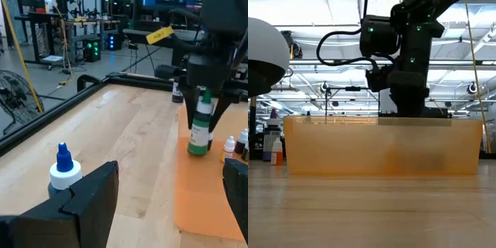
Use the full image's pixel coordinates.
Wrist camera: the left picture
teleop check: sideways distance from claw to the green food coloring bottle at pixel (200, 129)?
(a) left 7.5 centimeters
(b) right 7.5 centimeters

(b) right 7.5 centimeters

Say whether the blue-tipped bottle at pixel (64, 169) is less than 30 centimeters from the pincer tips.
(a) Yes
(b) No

(a) Yes

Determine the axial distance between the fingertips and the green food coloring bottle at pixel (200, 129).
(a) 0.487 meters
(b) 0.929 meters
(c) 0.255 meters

(c) 0.255 meters

